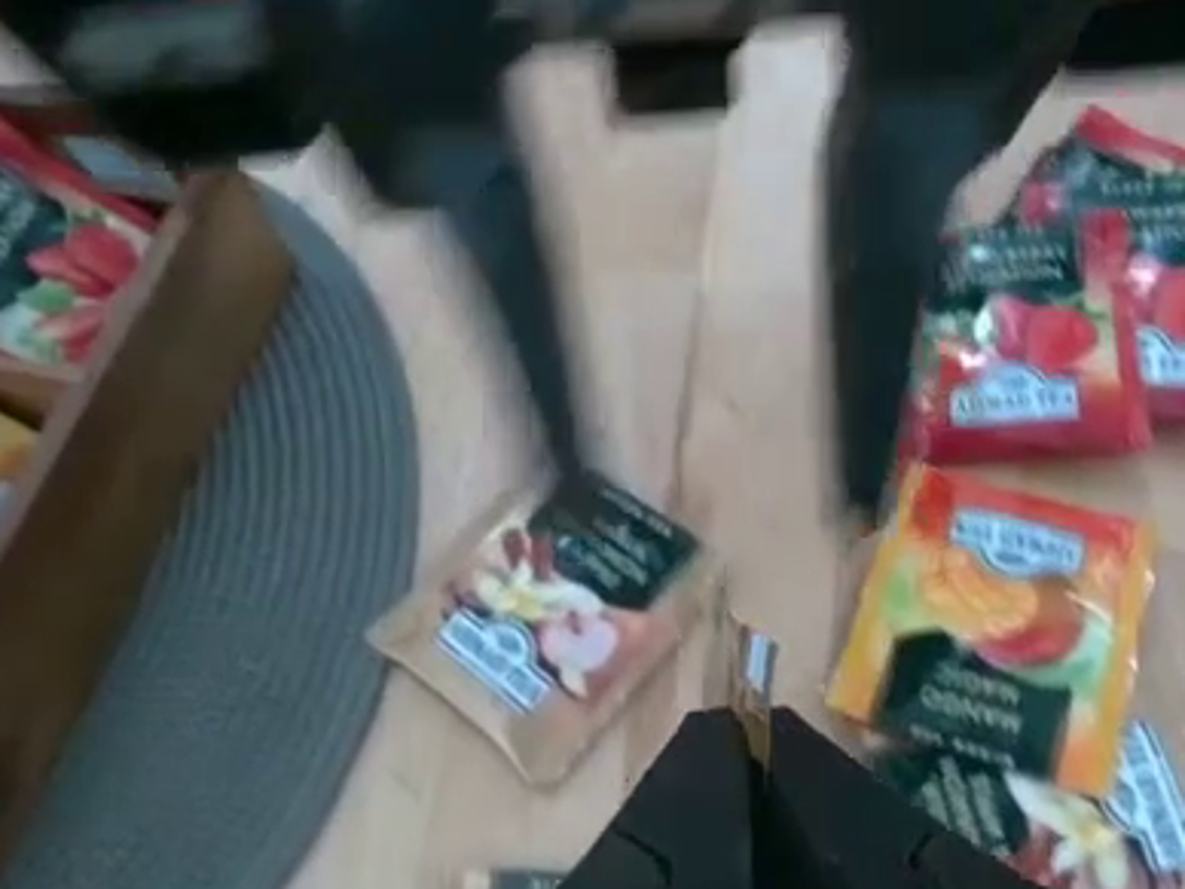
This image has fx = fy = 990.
[request] A cursor meant for the red tea sachet seen at [1027, 371] was placed on the tan sachet seen at [551, 612] by mistake. Which direction, as seen in this photo, corrects it: left or right?
a. left
b. right
[reply] b
[request] If a robot correctly reported which side of the red tea sachet seen at [1027, 371] the tan sachet seen at [551, 612] is on, what did it report, right or left?
a. left
b. right
[reply] a
